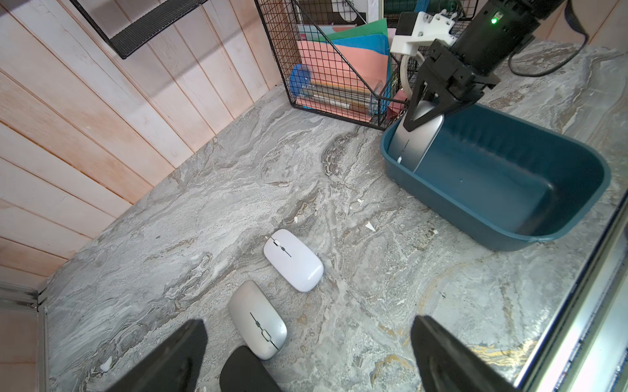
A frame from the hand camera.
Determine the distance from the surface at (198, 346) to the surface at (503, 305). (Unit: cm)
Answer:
Roughly 33.6 cm
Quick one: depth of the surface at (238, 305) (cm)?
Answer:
Roughly 34.0 cm
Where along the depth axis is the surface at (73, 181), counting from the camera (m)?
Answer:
Roughly 0.469 m
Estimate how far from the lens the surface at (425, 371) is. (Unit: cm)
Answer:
Roughly 8.2 cm
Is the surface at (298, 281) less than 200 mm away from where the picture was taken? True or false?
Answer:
False
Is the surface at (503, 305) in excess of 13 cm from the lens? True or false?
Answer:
True
